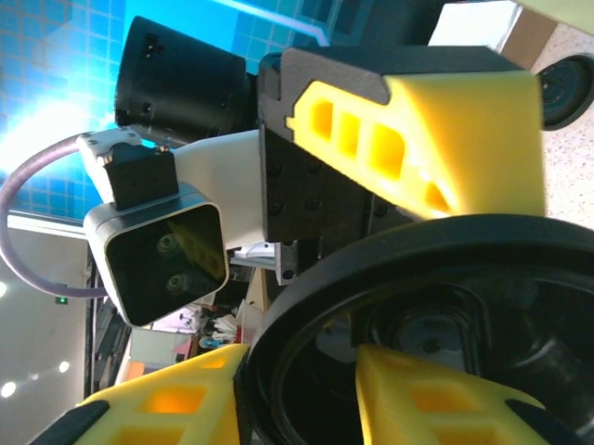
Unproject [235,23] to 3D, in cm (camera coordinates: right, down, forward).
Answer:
(-11.7, -37.5, 66.7)

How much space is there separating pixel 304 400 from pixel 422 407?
35 mm

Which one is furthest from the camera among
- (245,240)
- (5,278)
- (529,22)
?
(5,278)

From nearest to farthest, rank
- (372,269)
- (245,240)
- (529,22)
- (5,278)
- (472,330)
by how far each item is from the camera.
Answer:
(372,269)
(472,330)
(245,240)
(529,22)
(5,278)

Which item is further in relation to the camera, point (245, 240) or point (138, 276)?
point (245, 240)

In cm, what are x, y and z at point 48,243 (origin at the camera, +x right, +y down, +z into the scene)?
(-267.5, 18.4, 385.6)

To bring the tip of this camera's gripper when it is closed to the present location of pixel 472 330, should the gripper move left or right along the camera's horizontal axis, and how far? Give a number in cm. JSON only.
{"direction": "right", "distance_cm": 4.0}

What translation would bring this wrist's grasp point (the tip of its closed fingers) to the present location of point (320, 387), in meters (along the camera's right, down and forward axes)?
(0.005, 0.008, 0.003)

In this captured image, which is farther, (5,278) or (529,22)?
(5,278)

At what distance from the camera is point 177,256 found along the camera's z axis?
0.429 ft

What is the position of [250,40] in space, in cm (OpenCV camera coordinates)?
(-9.1, -35.2, 68.3)

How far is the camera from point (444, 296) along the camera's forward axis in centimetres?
8.1

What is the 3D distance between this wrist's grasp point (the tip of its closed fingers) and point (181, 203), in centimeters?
6.9

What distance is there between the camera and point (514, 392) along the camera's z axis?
6.4cm

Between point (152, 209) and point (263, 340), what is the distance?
0.071 meters

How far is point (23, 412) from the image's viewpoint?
3946mm

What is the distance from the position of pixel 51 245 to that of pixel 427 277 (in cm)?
465.6

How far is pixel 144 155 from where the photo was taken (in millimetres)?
123

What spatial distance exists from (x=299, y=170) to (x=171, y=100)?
85 millimetres

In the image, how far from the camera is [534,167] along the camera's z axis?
0.071 metres

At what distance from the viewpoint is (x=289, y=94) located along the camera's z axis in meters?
0.104

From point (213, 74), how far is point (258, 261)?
0.401m

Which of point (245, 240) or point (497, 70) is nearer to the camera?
point (497, 70)

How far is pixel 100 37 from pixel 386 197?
76.0 centimetres

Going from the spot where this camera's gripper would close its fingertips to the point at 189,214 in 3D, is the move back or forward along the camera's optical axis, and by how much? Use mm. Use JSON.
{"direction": "forward", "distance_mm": 34}

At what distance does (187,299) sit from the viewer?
14.0 cm

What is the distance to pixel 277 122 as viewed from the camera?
0.375 ft
